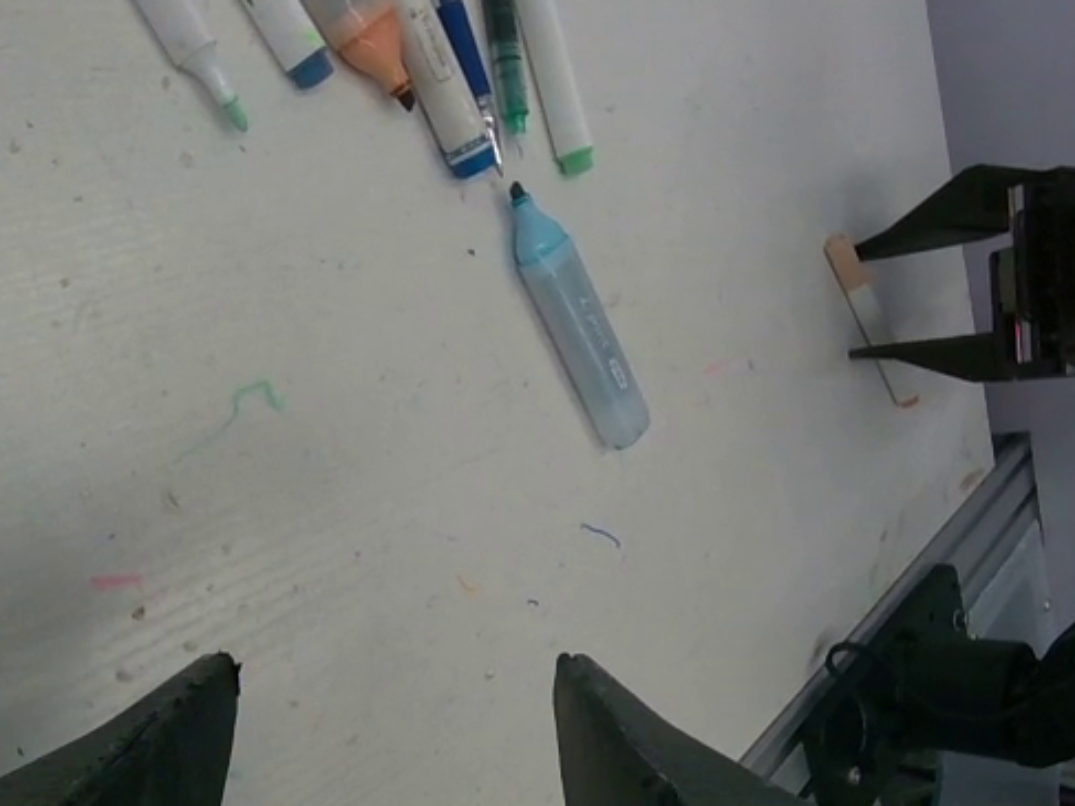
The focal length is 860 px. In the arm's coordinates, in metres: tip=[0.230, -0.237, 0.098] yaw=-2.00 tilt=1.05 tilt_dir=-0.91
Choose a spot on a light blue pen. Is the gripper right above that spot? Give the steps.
Light blue pen: pixel (577, 319)
Spot straight below the gripper: (183, 629)
Gap right in the picture ≈ 0.136 m
Gap up in the picture ≈ 0.103 m
Picture right, in the arm's axes = (cos(yaw), sin(yaw)) = (cos(-2.00), sin(-2.00)) = (-0.416, -0.909)
Picture up, in the arm's axes = (-sin(yaw), cos(yaw)) = (0.909, -0.416)
Move = gap right × picture right + gap up × picture up = 0.136 × (-0.416, -0.909) + 0.103 × (0.909, -0.416) = (0.037, -0.166) m
New position = tip + move = (0.230, -0.237) + (0.037, -0.166) = (0.267, -0.403) m
Length of the move = √(0.037² + (-0.166)²) = 0.170 m
Lined up (within 0.02 m)? 0.170 ≥ 0.02, so no
